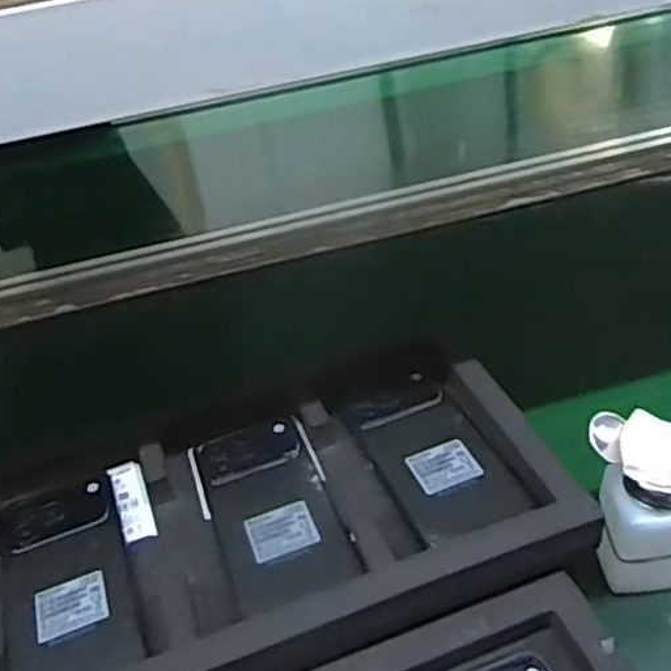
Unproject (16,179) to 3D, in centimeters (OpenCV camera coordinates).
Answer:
(-51.6, -25.2, 123.4)

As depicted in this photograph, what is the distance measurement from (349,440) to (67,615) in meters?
0.210

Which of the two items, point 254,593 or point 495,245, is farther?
point 495,245

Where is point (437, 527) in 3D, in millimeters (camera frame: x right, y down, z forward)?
(61, 116, 459)

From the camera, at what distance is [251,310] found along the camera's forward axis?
0.885m

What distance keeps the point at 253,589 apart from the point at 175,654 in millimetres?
58

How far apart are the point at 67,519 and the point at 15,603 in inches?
2.53

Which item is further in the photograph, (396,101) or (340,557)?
(396,101)

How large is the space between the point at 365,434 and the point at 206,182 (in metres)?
1.929

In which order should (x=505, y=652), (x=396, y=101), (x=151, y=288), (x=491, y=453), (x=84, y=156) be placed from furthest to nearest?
1. (x=396, y=101)
2. (x=84, y=156)
3. (x=151, y=288)
4. (x=491, y=453)
5. (x=505, y=652)

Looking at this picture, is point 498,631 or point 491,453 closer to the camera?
point 498,631

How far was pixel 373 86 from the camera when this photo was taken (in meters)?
2.744

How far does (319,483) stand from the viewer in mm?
505

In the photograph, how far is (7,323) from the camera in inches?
32.56

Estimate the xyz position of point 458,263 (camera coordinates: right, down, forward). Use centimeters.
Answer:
(14.2, -8.3, 88.4)

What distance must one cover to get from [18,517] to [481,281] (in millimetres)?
567

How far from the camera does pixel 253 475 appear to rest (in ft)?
1.695

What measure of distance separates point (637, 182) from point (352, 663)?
0.724 meters

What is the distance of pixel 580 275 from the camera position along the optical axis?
2.929ft

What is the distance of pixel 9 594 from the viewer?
1.503ft

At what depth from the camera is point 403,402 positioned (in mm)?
555

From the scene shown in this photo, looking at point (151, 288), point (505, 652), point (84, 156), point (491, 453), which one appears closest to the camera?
point (505, 652)

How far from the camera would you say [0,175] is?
1219mm
